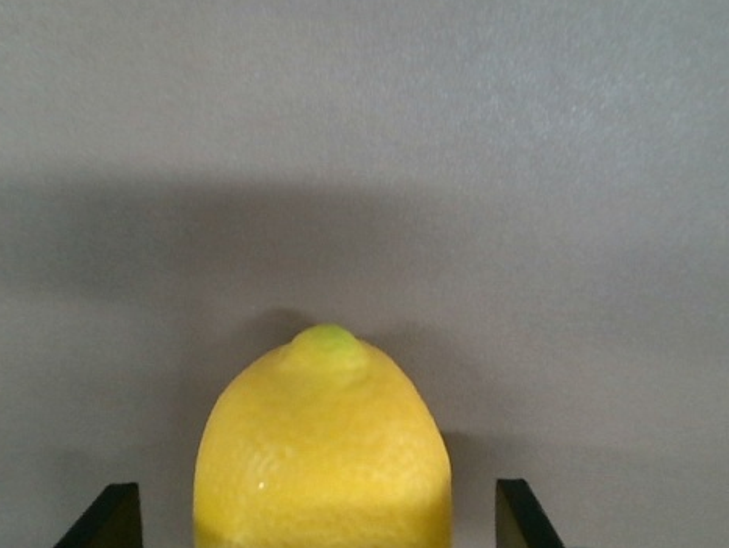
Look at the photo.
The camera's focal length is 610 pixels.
> How far back from the lens is the lemon located at (325, 495), in inches?
About 5.0 inches.
> camera to the surface at (489, 69) distance pls
In inches, please.
About 6.0 inches.
> Estimate depth: the surface at (111, 308). In inches, please.
About 6.4 inches.
> So how far away from us is the surface at (497, 175) in this picture, in inches?
About 6.2 inches.
> Tell me the distance from the camera to the surface at (181, 32). In inches, please.
About 5.9 inches.
> Could you estimate how far the surface at (39, 213) is from the camera, in inches?
About 6.2 inches.
> The surface at (103, 467) — depth, in inches?
About 6.8 inches.
> How far is it from the surface at (489, 69) over to the lemon located at (325, 495), in inches?
About 4.3 inches.
